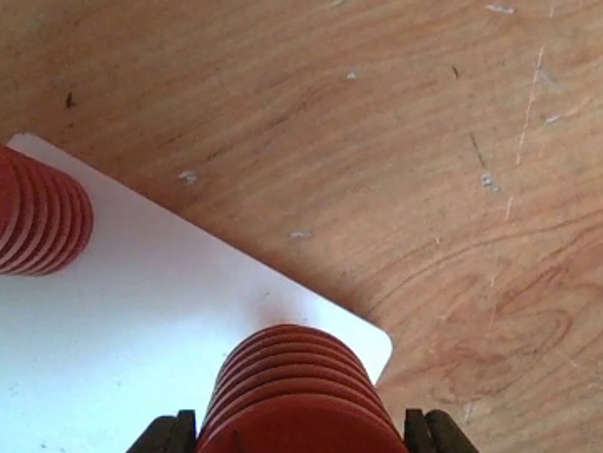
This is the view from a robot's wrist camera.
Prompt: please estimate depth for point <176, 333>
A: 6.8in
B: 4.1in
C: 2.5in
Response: A: 6.8in

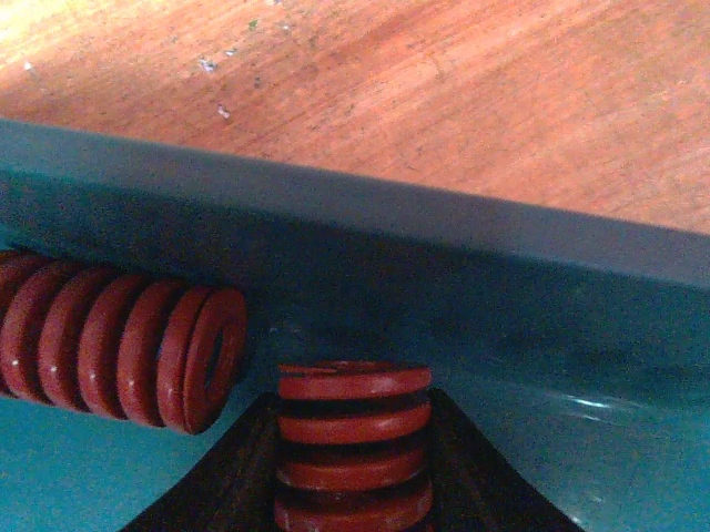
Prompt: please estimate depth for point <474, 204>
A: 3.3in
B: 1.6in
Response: B: 1.6in

